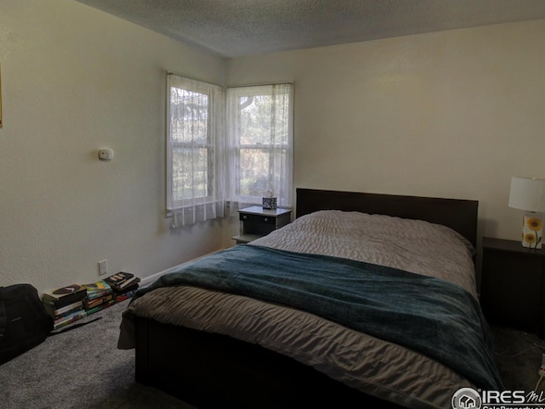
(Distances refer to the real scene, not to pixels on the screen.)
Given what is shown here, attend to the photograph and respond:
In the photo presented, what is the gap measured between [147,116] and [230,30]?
115 centimetres

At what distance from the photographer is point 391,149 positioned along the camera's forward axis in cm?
350

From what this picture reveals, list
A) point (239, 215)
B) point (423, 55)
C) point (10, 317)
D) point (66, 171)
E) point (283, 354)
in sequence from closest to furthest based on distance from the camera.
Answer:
point (283, 354)
point (10, 317)
point (66, 171)
point (423, 55)
point (239, 215)

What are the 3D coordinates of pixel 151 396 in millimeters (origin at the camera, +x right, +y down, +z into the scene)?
(-660, 1044, 1876)

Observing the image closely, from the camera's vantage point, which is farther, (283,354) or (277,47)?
(277,47)

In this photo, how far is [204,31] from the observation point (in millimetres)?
3299

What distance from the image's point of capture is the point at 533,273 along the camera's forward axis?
103 inches

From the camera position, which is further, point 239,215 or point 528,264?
point 239,215

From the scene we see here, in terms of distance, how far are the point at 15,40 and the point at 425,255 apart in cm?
323

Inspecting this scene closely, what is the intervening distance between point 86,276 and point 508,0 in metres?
3.96

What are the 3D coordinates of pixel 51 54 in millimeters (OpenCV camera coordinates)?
(-1671, -1136, 2578)

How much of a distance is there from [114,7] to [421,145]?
9.82 ft

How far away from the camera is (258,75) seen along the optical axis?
13.5 feet

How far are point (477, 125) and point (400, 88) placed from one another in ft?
2.58

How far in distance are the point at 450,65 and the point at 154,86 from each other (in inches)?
112

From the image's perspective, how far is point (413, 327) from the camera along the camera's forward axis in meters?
1.41

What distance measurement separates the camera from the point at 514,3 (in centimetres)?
258

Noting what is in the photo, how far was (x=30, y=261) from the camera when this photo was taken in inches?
100

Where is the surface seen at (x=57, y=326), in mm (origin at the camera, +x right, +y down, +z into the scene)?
(-1580, 895, 2527)

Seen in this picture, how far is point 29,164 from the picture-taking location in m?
2.49

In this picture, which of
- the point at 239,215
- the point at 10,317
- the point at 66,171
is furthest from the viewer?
the point at 239,215

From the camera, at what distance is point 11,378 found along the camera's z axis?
2.00 metres
